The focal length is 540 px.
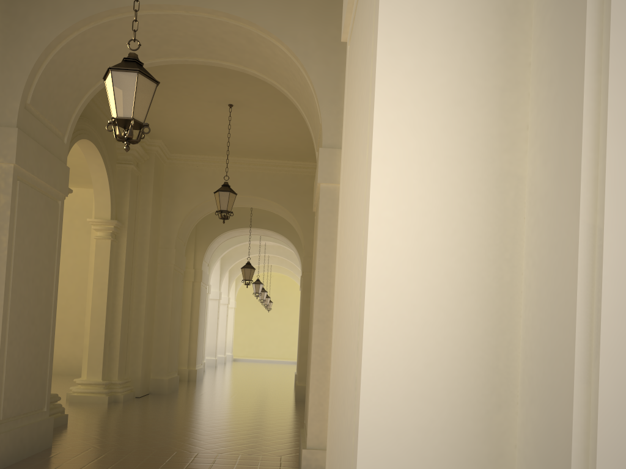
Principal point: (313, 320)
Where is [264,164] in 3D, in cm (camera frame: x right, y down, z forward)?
(-135, -430, 1482)

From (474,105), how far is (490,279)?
2.02 feet

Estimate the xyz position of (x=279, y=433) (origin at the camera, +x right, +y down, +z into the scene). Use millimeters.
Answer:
(-607, 2031, 9573)

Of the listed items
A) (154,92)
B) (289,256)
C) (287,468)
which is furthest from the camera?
(289,256)

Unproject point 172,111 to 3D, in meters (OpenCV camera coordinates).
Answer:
(-3.12, -4.62, 11.86)

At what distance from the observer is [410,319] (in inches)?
72.8

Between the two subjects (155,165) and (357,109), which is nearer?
(357,109)

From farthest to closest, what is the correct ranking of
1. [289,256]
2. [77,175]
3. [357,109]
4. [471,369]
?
1. [289,256]
2. [77,175]
3. [357,109]
4. [471,369]

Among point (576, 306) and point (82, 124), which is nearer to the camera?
point (576, 306)

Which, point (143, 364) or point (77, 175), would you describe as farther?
point (77, 175)

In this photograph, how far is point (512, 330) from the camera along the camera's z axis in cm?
186

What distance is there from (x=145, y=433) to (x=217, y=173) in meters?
8.45

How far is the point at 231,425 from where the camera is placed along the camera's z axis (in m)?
10.2

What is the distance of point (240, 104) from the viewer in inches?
445

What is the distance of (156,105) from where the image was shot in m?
11.6

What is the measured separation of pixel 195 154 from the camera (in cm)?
1466

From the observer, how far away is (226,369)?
26.4m

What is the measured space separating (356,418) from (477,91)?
1.23m

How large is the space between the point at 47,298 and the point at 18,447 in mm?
2000

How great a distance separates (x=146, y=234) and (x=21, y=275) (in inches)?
291

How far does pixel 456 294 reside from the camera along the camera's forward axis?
6.10 ft

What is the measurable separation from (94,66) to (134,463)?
5.32 m

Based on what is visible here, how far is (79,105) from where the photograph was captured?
7610 mm
